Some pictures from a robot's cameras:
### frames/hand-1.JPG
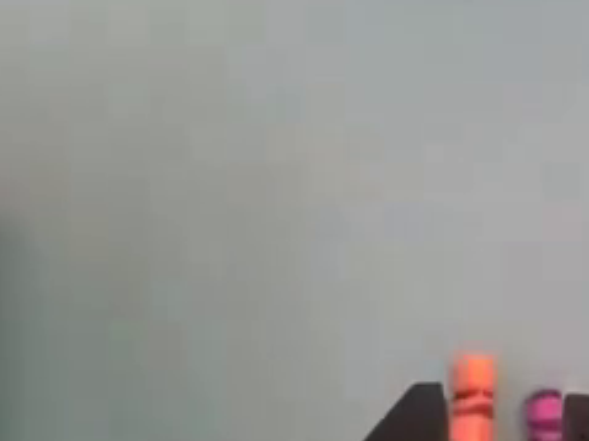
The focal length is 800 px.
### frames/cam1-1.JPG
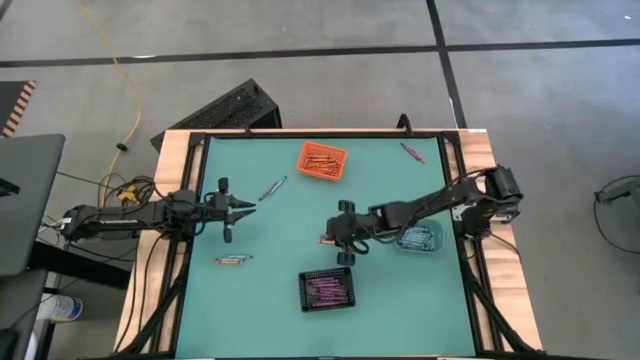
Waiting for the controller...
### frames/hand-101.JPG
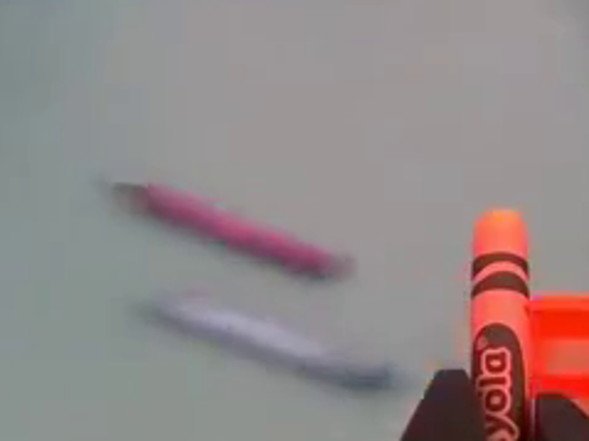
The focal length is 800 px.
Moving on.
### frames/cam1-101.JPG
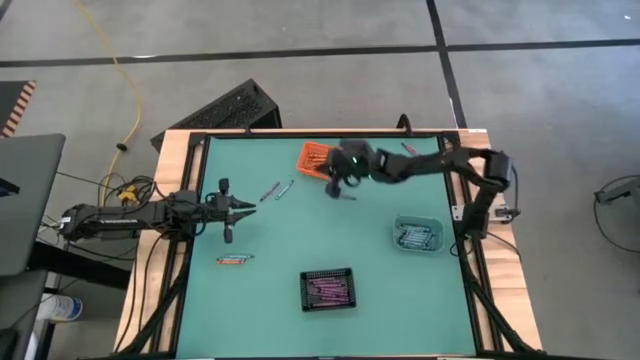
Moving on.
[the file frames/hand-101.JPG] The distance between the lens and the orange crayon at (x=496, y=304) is 4.1 inches.
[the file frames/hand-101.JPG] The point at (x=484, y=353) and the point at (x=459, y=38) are 11.6 inches apart.
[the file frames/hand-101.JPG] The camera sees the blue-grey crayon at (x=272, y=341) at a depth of 10.3 inches.
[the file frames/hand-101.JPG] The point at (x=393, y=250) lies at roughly 11.3 inches from the camera.
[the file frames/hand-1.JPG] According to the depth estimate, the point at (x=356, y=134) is 8.2 inches from the camera.
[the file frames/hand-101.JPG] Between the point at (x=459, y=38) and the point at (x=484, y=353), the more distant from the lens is the point at (x=459, y=38).
